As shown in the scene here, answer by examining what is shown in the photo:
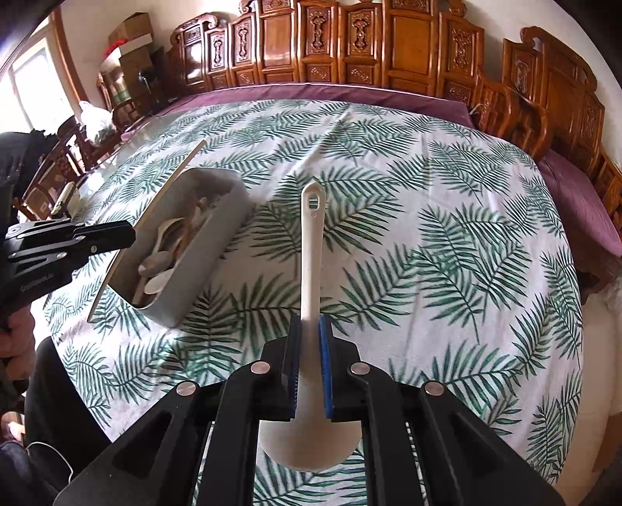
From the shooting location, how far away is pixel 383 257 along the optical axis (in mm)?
256

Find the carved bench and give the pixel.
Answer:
[389,43]

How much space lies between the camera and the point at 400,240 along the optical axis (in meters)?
0.267

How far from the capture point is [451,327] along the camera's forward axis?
0.671 feet

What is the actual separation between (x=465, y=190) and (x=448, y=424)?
1.185 feet

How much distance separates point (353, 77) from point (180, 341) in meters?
1.278

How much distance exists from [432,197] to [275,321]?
0.268m

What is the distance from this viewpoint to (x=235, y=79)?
3.731 ft

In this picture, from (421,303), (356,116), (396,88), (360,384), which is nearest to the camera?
(360,384)

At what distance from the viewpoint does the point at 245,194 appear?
0.294m

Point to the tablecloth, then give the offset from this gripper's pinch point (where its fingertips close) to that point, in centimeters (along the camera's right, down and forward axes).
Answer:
(447, 234), offset (17.2, -7.3, 13.5)

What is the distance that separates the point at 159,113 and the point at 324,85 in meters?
1.135

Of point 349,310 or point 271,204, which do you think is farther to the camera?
point 271,204

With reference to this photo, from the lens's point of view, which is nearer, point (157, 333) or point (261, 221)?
point (157, 333)

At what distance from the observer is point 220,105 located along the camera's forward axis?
0.627 metres

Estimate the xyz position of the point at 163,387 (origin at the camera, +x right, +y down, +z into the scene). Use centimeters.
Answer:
(-15.6, 13.4, 19.6)

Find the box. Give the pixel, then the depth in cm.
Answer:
(202, 269), 25.3 cm

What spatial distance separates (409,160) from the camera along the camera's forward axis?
0.353m

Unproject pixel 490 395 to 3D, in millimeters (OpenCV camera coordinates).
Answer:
(176, 130, 157)

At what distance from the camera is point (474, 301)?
0.701 feet
